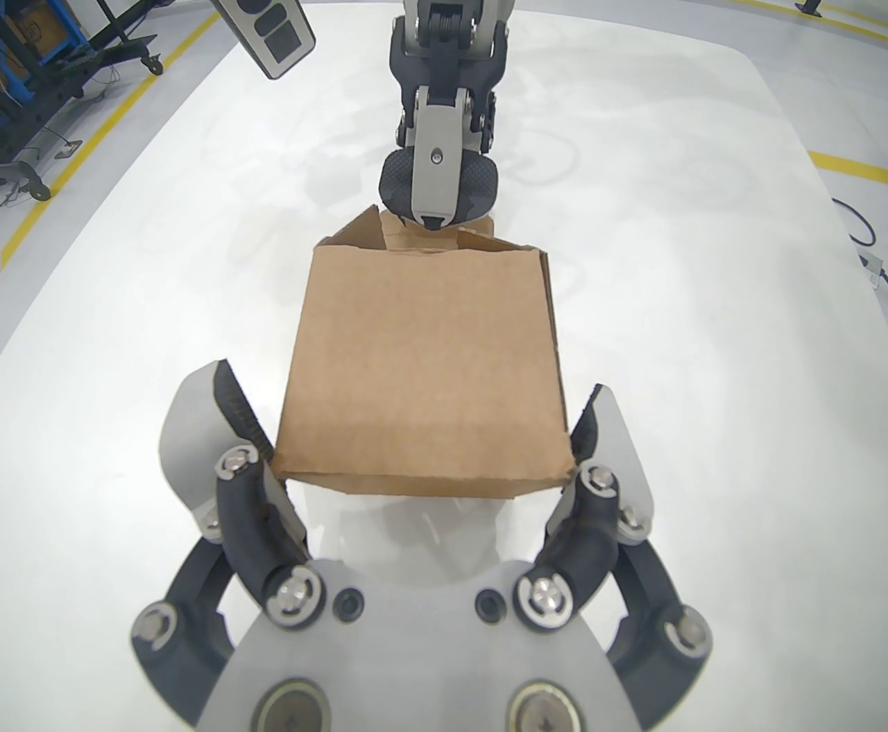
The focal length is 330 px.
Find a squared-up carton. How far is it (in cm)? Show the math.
Pixel: (423, 360)
Opposite edges: (296, 338), (561, 387)
Apparent span = √((561 - 296)² + (387 - 338)²) = 269 px
Physical span ≈ 8.2 cm
Depth = focal length × physical span / apparent span = 330 × 8.2 / 269 = 10.1 cm
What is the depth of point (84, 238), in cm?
23.7
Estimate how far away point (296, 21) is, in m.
0.150
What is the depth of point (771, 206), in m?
0.235
